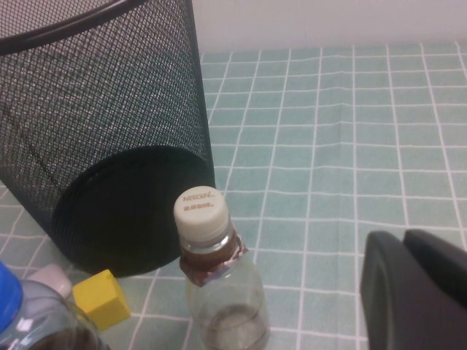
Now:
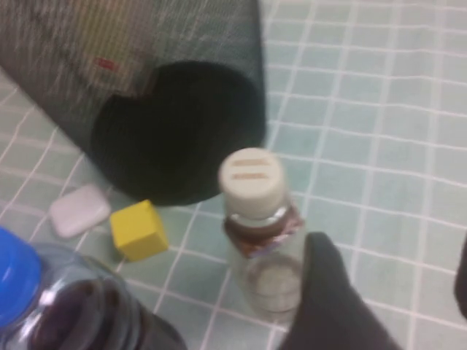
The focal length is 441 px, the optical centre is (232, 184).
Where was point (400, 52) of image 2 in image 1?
[323, 125]
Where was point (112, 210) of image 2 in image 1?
[74, 284]
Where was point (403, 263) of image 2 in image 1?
[343, 296]
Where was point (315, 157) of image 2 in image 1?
[260, 216]
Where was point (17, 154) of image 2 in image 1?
out of view
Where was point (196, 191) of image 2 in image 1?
[154, 256]
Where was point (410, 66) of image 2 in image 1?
[332, 135]
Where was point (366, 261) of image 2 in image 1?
[311, 299]
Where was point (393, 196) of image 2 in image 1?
[329, 241]
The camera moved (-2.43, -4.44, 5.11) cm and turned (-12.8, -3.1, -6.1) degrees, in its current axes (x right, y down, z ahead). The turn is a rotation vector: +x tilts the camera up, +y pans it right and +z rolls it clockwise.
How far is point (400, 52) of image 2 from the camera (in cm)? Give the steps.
Match in image 1: (323, 125)
Lens distortion: small
Corrected for the turn = (323, 125) rotated by (12.8, 3.1, 6.1) degrees = (366, 31)
Parallax in x = 366 - 400 = -34 px
Pixels from centre = 366 - 232 = 134 px
Depth = (focal length × move right - pixels from centre × move ahead) / parallax = (441 × (-2.43) - 134 × 5.11) / (-34) = (-1071.63 - 684.74) / (-34) = -1756.37 / (-34) = 51.7 cm
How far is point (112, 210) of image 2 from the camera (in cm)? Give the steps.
Match in image 1: (74, 284)
Lens distortion: small
Corrected for the turn = (74, 284) rotated by (12.8, 3.1, 6.1) degrees = (99, 168)
Parallax in y = 168 - 210 = -42 px
Pixels from centre = 168 - 184 = -16 px
Depth = (focal length × move down - pixels from centre × move ahead) / parallax = (441 × (-4.44) - (-16) × 5.11) / (-42) = (-1958.04 - (-81.76)) / (-42) = -1876.28 / (-42) = 44.7 cm
